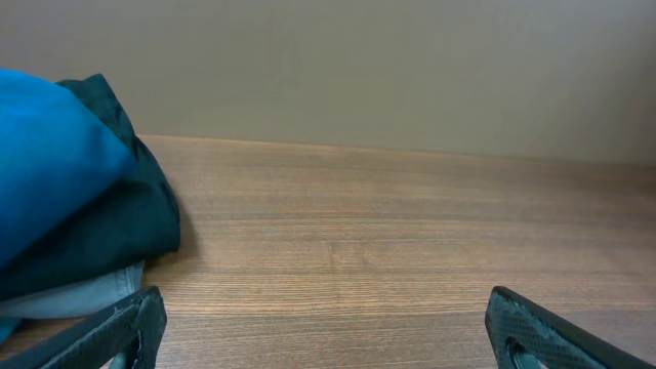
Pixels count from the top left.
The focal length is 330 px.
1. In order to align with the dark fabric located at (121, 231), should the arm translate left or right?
Left
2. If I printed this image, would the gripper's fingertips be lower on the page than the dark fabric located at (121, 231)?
Yes
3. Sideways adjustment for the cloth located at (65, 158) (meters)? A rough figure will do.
0.19 m to the left
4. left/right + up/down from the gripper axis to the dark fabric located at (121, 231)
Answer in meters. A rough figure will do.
0.17 m to the left and 0.08 m down
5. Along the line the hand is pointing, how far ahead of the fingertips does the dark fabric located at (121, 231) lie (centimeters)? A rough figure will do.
16 cm
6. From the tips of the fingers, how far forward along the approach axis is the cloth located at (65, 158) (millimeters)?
147 mm
